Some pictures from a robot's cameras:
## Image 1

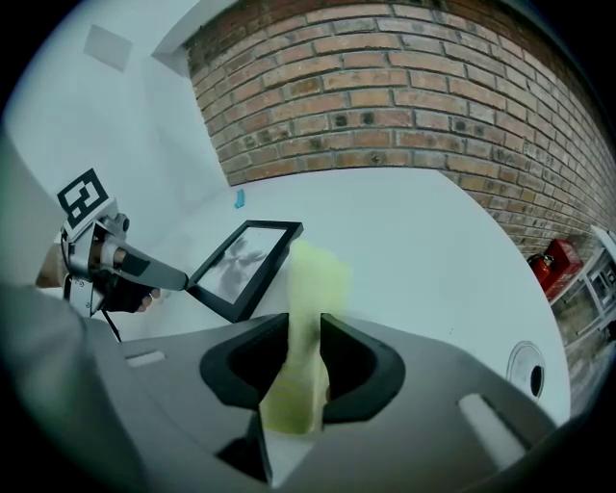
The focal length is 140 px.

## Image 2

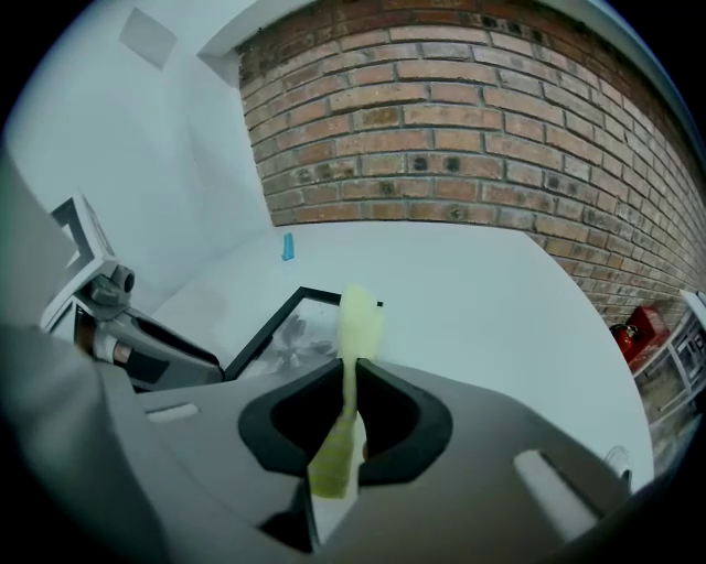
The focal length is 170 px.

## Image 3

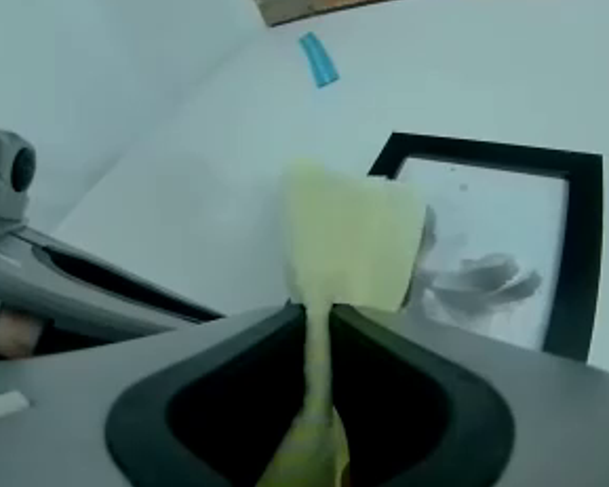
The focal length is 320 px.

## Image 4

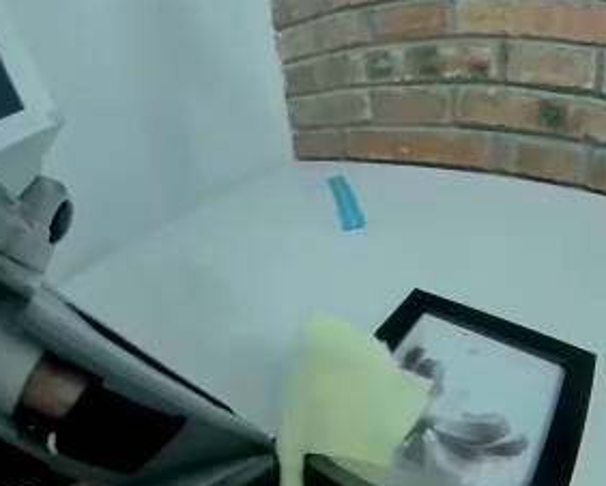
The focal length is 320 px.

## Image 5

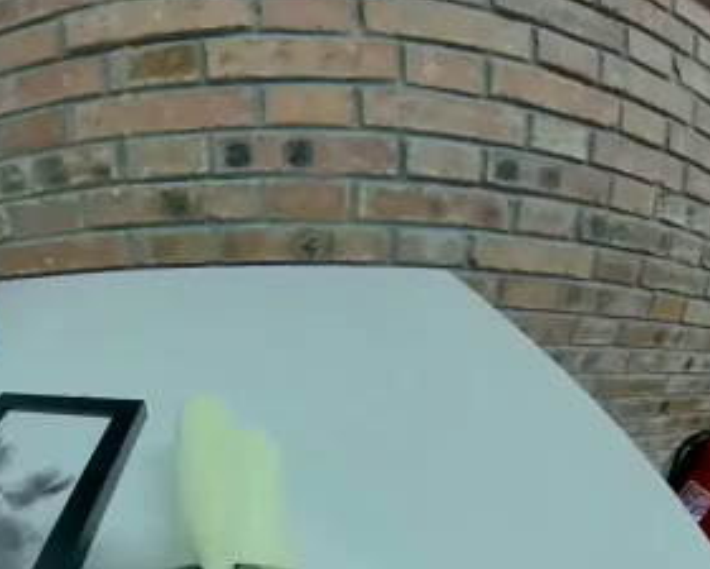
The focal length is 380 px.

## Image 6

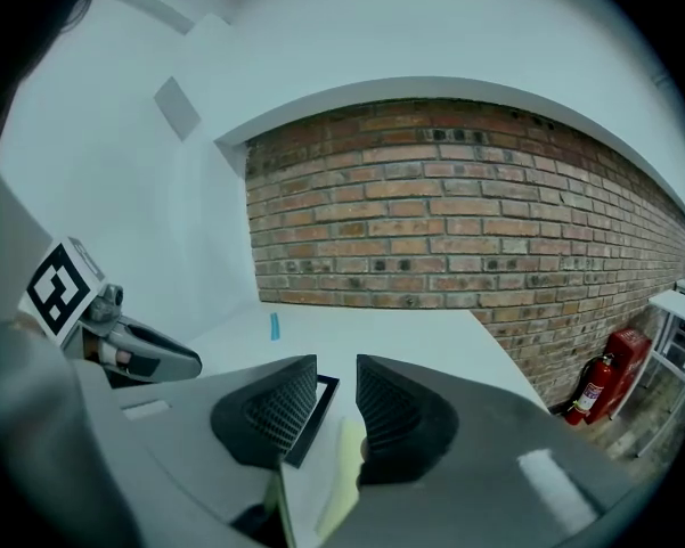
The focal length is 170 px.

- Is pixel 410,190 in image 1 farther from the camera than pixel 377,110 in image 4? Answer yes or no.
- No.
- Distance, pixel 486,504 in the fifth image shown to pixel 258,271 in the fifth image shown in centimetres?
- Around 38.8 centimetres.
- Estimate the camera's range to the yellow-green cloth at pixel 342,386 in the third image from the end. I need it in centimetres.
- Around 12.4 centimetres.
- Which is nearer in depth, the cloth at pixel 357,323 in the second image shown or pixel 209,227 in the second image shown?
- The cloth at pixel 357,323 in the second image shown.
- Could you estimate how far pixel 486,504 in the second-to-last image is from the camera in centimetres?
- Around 18.4 centimetres.
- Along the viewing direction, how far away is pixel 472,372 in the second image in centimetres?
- Around 10.8 centimetres.
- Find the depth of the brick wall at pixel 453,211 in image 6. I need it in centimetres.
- Around 44.9 centimetres.
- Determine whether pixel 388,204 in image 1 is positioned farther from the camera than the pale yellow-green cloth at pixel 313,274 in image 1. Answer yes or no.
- Yes.
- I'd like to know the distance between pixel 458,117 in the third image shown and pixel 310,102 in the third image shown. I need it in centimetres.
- Around 13.3 centimetres.
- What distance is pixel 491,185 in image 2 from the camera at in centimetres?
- Around 29.7 centimetres.
